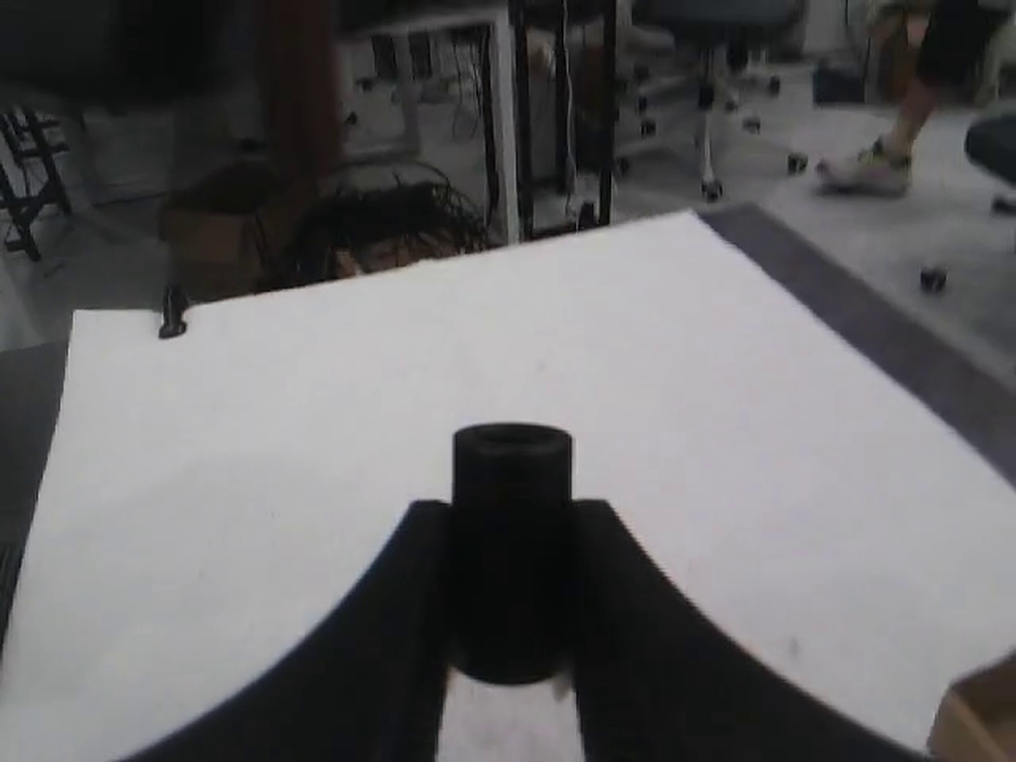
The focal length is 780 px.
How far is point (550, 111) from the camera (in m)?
2.406
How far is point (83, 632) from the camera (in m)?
0.435
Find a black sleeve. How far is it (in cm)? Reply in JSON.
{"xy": [511, 526], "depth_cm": 10.6}
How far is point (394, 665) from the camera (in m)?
0.075
